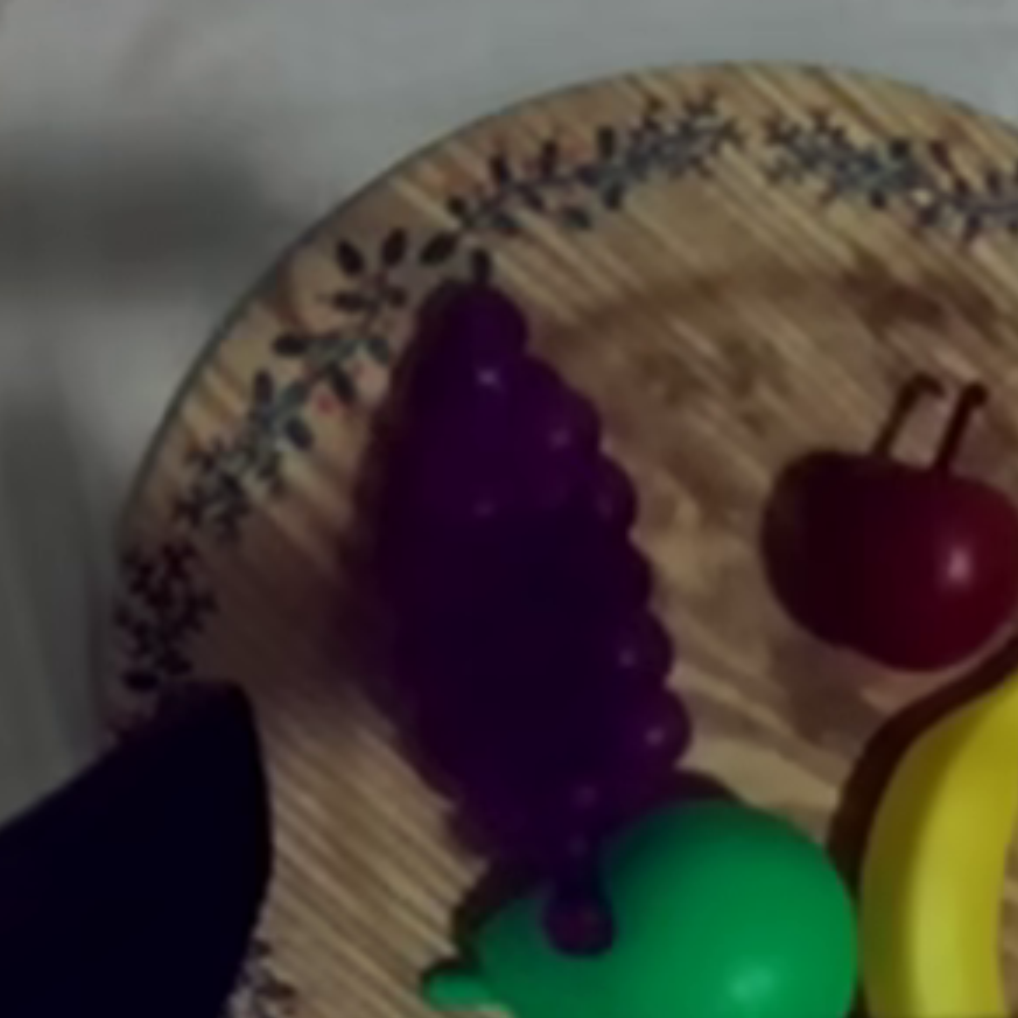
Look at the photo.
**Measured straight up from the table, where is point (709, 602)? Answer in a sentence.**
Relative to the table, the height of point (709, 602) is 0.000 metres.

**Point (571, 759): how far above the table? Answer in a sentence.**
Measured up from the table, point (571, 759) is at 0.058 metres.

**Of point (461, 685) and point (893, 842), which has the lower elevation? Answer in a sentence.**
The one that's lower is point (893, 842).

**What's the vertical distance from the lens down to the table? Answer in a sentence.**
The lens's height over the table is 0.316 metres.

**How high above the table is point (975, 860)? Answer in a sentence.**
Measured up from the table, point (975, 860) is at 0.034 metres.

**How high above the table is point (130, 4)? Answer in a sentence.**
Measured up from the table, point (130, 4) is at 0.000 metres.

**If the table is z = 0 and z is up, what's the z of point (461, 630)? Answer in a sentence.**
Point (461, 630) is 0.050 metres above the table.

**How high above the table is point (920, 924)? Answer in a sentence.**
Measured up from the table, point (920, 924) is at 0.035 metres.

